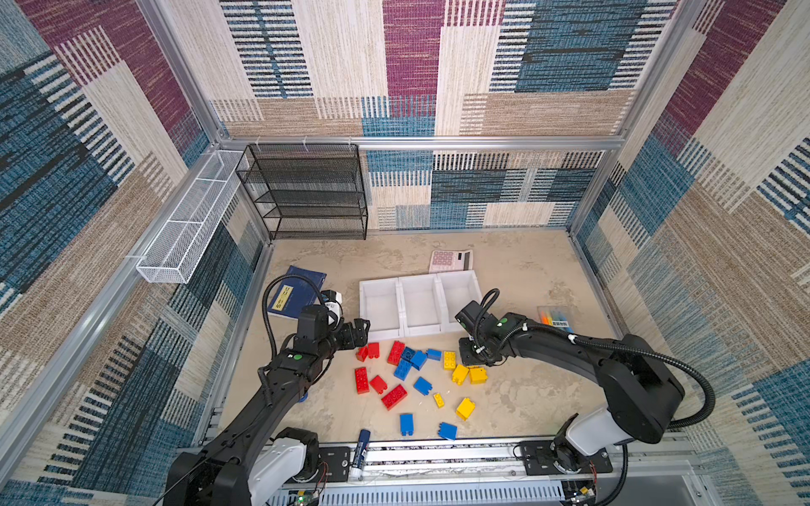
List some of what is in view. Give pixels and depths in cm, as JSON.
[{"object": "red lego low brick", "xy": [398, 393], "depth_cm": 83.9}, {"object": "blue lego centre brick", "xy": [423, 386], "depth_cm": 86.2}, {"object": "white wire mesh basket", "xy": [174, 251], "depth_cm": 72.4}, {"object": "blue lego", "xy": [446, 430], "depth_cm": 79.4}, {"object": "blue glue stick", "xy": [365, 435], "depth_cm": 78.2}, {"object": "pink calculator", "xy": [441, 260], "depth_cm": 112.0}]
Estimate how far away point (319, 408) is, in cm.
83.6
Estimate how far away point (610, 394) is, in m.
0.46
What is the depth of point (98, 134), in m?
0.59
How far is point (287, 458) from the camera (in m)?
0.59
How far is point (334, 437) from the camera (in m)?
0.79
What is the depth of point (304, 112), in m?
0.90
